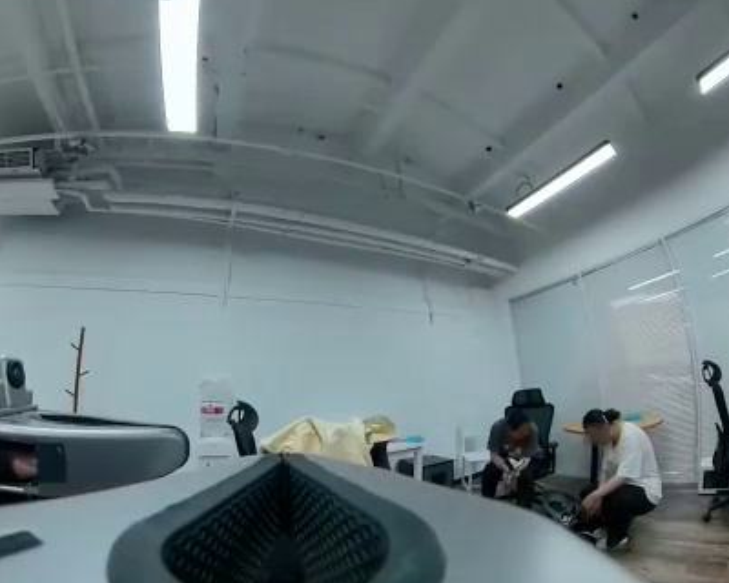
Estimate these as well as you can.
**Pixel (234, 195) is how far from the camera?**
2.29m

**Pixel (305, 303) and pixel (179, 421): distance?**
1.59m

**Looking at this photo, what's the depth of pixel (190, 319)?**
2.06m

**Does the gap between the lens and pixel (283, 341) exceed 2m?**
yes

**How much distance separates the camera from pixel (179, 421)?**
1.73m

